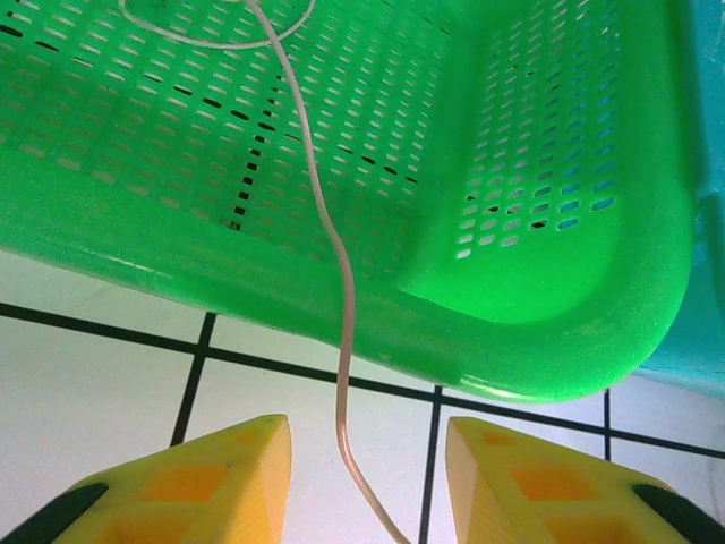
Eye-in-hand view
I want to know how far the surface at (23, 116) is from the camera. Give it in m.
Around 0.15 m.

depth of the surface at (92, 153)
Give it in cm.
It's about 16 cm away.

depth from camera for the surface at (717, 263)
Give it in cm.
Approximately 12 cm.

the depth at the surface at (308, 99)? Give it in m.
About 0.20 m.

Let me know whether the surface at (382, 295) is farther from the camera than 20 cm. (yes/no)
no

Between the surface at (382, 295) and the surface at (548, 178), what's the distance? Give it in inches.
~4 in

